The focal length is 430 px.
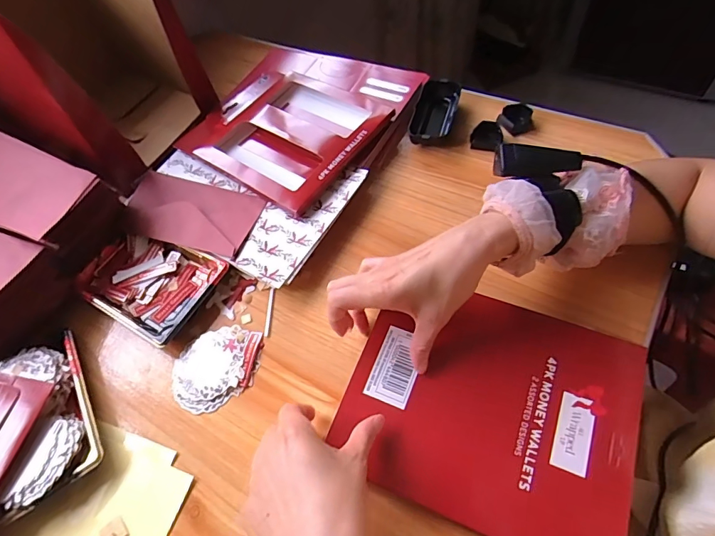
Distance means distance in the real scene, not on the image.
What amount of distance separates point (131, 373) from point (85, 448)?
7.9 centimetres

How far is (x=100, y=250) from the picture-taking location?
52.1 centimetres

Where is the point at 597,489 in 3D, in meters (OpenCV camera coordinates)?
(0.184, 0.170, 0.329)

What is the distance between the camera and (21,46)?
0.416 metres

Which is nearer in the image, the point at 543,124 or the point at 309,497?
the point at 309,497

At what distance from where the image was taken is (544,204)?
1.138 ft

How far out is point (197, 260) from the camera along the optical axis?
0.507m

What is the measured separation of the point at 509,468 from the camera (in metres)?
0.343

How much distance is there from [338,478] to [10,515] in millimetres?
311

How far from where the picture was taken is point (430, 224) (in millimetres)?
496

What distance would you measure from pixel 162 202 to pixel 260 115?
0.176 meters

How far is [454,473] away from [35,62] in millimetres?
557

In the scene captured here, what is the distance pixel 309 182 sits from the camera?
0.504 m

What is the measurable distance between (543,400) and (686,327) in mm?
462

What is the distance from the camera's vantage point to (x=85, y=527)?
0.374m

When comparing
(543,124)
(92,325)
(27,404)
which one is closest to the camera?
(27,404)

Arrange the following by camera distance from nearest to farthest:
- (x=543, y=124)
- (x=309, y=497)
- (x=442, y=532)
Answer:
(x=309, y=497)
(x=442, y=532)
(x=543, y=124)

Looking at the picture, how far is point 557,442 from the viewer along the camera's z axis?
349 millimetres

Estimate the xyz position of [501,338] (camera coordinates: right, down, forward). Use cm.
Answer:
(13.2, 6.5, 39.4)

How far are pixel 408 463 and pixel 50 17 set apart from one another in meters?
0.748

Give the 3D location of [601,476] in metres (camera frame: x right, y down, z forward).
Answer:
(0.189, 0.162, 0.333)

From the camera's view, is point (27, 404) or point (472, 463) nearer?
point (472, 463)

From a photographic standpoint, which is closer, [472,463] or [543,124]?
[472,463]
